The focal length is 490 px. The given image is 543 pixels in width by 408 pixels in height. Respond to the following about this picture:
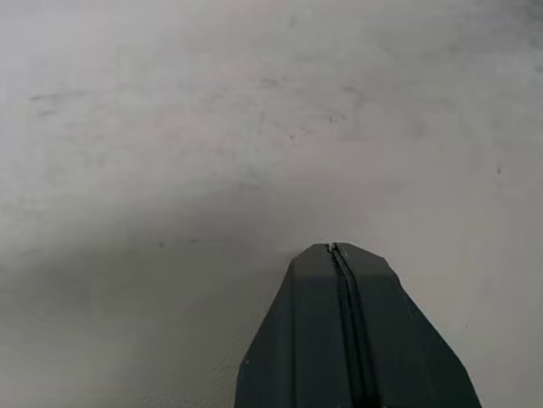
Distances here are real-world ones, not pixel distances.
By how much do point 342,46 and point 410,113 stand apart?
0.038m

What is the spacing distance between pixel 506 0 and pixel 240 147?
0.447 ft

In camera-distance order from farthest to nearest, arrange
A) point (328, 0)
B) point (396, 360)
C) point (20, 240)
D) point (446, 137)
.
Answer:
point (328, 0) > point (446, 137) > point (20, 240) > point (396, 360)

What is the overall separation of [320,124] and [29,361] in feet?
0.309

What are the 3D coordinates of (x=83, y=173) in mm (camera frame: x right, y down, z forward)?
(-48, -8, 127)

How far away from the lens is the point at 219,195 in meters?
0.123

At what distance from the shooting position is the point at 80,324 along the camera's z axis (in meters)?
0.099

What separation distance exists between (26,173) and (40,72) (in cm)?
4.3

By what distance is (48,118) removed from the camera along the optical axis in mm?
140

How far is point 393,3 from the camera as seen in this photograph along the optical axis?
18.6cm

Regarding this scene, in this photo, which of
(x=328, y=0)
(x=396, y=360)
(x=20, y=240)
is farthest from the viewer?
(x=328, y=0)

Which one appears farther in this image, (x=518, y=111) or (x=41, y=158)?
(x=518, y=111)

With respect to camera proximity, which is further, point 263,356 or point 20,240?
point 20,240

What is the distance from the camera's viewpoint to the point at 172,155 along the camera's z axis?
13.2 cm

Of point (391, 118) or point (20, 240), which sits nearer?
point (20, 240)

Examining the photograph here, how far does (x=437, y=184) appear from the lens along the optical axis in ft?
0.422

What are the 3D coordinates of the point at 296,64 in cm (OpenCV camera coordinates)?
(0.8, -4.5, 16.1)

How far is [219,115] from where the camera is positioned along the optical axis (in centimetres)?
14.2

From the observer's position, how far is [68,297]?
0.103 meters

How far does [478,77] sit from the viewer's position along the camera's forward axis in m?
0.163

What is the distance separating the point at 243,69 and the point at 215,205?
5.6 centimetres

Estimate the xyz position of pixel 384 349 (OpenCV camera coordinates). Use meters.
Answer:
(0.015, 0.019, 0.064)

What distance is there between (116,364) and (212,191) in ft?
0.158
